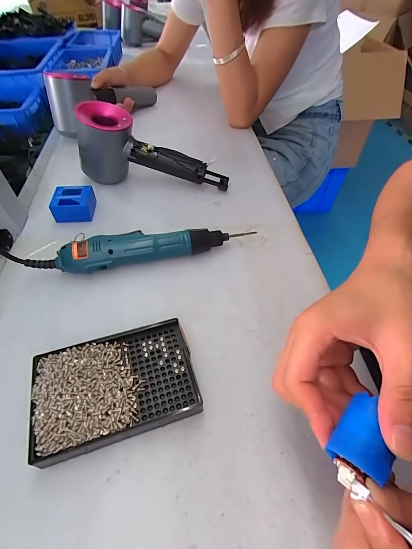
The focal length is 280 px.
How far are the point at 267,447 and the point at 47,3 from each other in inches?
57.24

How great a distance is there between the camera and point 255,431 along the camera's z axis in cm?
24.5

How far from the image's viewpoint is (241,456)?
0.767 ft

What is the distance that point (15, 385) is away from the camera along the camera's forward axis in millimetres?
266

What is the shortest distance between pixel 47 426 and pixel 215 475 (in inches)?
5.50

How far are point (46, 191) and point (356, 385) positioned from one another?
49.8 centimetres

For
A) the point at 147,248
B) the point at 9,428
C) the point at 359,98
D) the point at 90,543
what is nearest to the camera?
the point at 90,543

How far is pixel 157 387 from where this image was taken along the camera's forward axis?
25.5 centimetres

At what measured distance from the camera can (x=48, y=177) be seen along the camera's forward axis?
48.5 cm

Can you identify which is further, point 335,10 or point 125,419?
point 335,10

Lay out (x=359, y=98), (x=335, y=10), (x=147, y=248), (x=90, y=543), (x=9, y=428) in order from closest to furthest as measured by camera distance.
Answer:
(x=90, y=543), (x=9, y=428), (x=147, y=248), (x=335, y=10), (x=359, y=98)

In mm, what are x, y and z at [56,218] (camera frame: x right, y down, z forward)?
(-211, -79, 398)

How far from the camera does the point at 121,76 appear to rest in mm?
587

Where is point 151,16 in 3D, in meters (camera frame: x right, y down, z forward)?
(-0.179, -0.846, 0.918)

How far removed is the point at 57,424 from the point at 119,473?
0.06 m

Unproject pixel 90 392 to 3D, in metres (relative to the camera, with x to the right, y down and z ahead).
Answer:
(-0.098, 0.101, 0.239)

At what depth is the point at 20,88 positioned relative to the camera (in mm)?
618

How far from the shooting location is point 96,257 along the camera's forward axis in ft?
1.09

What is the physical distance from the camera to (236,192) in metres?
0.47

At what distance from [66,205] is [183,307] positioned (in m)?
0.22

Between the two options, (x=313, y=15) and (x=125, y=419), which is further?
(x=313, y=15)

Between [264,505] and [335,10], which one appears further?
[335,10]

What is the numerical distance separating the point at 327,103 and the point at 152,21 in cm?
67.4
